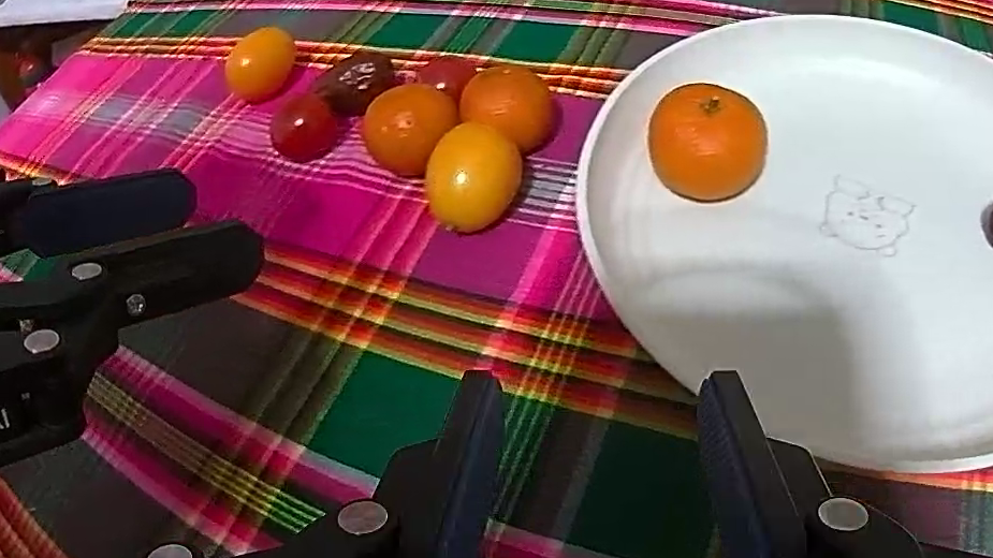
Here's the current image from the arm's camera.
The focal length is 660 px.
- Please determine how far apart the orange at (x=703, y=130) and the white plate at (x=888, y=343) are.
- Just about 0.087 m.
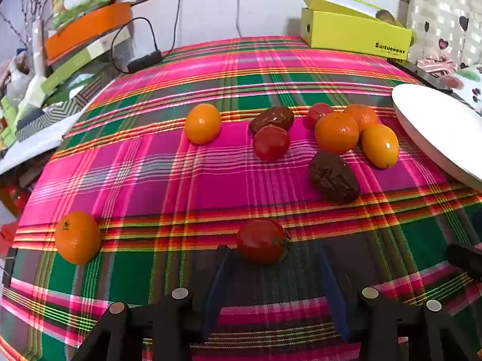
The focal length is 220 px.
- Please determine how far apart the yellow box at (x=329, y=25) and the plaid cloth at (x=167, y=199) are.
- Just about 0.489 m.
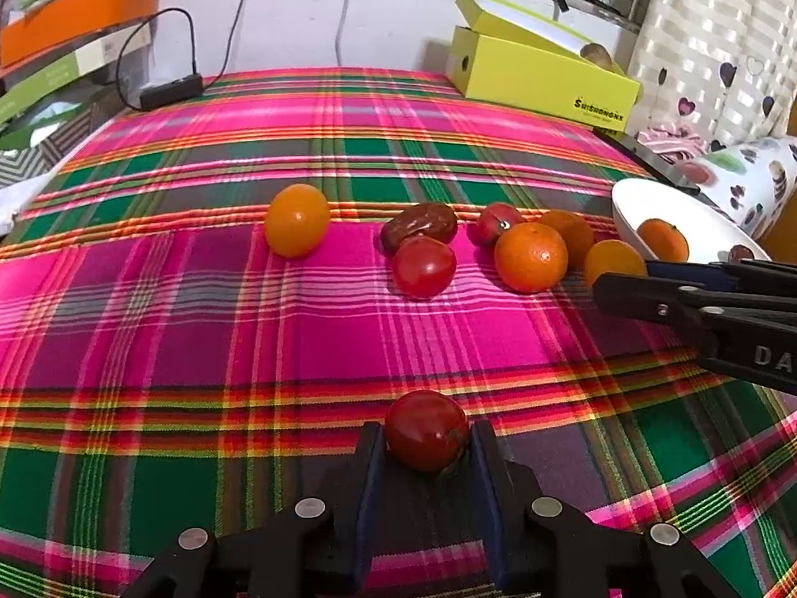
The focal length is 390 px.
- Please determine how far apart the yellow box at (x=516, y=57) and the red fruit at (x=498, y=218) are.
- Just about 0.376 m.
